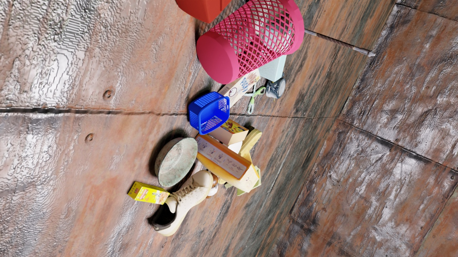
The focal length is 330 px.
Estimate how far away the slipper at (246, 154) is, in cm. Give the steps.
Edge pixels: (259, 130), (257, 185)
Actual span across the line of sight ≈ 21.4 cm
Span in pixels = sqrt((259 - 257)^2 + (185 - 130)^2) = 55 px
Depth = focal length * actual span / span in pixels = 330 * 21.4 / 55 = 128.4 cm
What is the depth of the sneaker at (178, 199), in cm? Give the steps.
Edge pixels: (209, 171), (156, 231)
Actual span across the line of sight ≈ 24.5 cm
Span in pixels = sqrt((209 - 156)^2 + (231 - 171)^2) = 80 px
Depth = focal length * actual span / span in pixels = 330 * 24.5 / 80 = 101.1 cm
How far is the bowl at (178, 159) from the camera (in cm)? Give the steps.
Edge pixels: (193, 137), (159, 184)
Actual span across the line of sight ≈ 16.0 cm
Span in pixels = sqrt((193 - 159)^2 + (184 - 137)^2) = 58 px
Depth = focal length * actual span / span in pixels = 330 * 16.0 / 58 = 91.0 cm
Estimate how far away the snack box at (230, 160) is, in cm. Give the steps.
Edge pixels: (195, 140), (258, 180)
Actual span across the line of sight ≈ 22.7 cm
Span in pixels = sqrt((258 - 195)^2 + (180 - 140)^2) = 75 px
Depth = focal length * actual span / span in pixels = 330 * 22.7 / 75 = 99.9 cm
